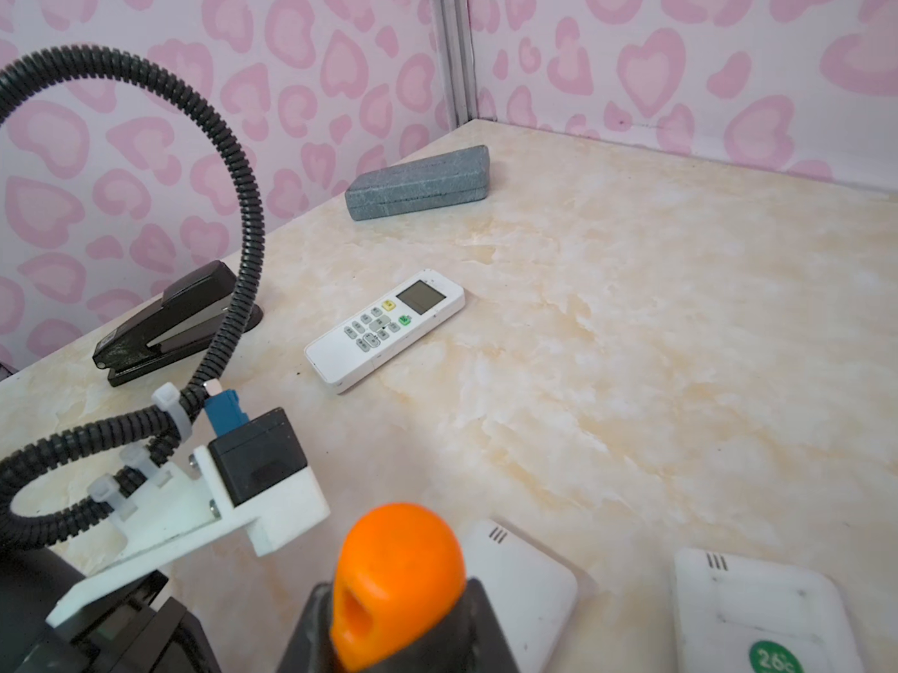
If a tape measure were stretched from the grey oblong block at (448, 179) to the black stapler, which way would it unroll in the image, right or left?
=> left
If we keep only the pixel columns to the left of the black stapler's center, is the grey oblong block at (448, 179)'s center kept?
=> no
